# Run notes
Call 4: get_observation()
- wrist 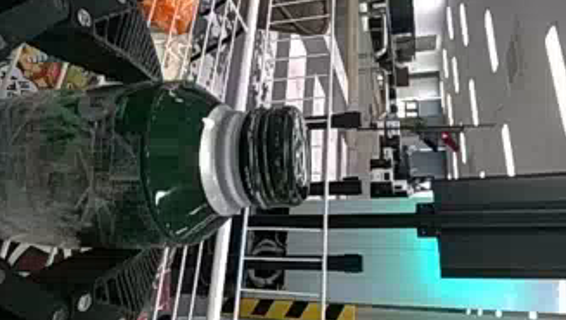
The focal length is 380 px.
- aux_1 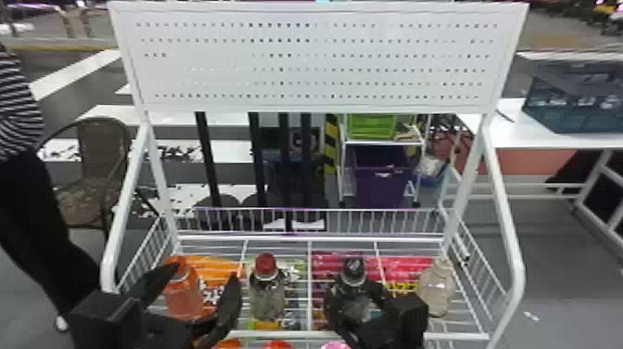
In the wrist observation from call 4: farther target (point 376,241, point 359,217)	Point 376,241.
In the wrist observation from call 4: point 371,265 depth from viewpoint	1.89 meters.
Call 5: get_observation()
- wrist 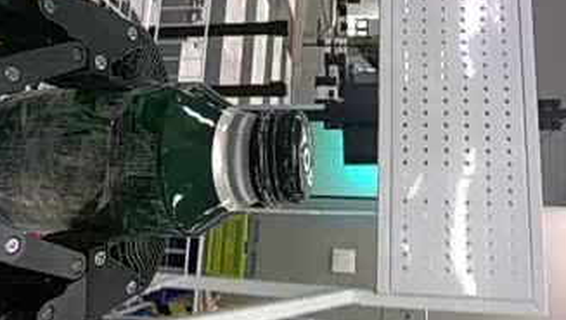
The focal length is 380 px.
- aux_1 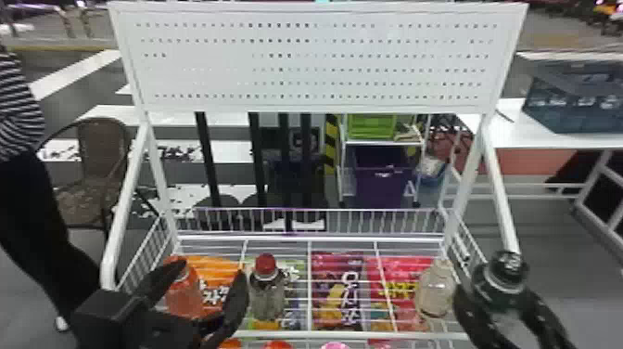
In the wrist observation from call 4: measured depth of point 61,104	0.15 meters.
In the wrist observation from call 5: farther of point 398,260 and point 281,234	Point 281,234.
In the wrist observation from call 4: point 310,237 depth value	2.06 meters.
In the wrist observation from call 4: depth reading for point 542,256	1.10 meters.
